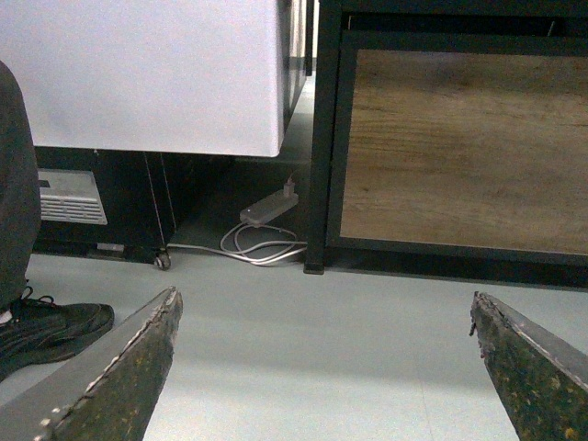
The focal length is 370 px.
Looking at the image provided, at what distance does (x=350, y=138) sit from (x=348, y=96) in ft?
0.286

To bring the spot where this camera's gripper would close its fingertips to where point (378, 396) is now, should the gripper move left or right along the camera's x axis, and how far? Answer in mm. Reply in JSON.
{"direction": "right", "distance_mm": 151}

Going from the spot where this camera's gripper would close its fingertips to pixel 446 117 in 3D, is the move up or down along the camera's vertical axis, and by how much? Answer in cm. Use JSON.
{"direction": "up", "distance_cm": 23.3}

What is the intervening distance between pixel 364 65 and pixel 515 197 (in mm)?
445

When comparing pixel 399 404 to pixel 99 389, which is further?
pixel 399 404

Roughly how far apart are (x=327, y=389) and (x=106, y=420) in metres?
0.688

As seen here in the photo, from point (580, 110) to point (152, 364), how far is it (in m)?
0.878

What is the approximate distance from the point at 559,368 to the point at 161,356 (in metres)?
0.084

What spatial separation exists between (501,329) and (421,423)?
25.95 inches

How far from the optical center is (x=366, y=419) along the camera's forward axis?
0.642 m

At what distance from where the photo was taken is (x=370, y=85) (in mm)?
706

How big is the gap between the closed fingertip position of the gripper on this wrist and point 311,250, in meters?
0.821

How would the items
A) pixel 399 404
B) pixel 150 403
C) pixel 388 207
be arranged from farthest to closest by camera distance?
pixel 388 207 → pixel 399 404 → pixel 150 403

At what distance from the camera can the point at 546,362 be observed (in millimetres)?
73

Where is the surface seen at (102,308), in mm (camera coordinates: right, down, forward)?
(-418, 184, 797)

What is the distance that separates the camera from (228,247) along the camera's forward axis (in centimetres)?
102.0

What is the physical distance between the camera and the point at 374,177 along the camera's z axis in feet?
2.644

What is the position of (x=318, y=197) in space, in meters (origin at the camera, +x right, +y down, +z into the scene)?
(0.057, -0.060, 0.837)

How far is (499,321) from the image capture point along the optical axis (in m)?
0.087

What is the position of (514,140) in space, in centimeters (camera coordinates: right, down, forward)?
(44.7, -16.9, 73.2)

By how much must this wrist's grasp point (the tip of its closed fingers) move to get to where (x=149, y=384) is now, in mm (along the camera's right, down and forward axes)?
(-41, 15, -19)

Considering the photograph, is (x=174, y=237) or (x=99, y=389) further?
(x=174, y=237)

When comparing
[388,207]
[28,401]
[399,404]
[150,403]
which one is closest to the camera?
[28,401]

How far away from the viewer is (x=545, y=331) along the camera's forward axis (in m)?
0.080

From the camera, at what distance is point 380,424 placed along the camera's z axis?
2.076ft

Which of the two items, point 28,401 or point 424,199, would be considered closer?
point 28,401

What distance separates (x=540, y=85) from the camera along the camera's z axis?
67.5cm
